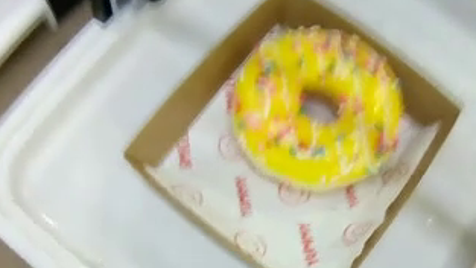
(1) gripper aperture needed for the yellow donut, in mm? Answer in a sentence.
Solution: Side to side, the width of the yellow donut is about 91 mm.
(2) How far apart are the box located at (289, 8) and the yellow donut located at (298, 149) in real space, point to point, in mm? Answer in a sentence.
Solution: The box located at (289, 8) and the yellow donut located at (298, 149) sit about 89 mm from each other.
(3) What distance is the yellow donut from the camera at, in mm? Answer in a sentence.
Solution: Measured from the camera, the yellow donut is 280 mm away.
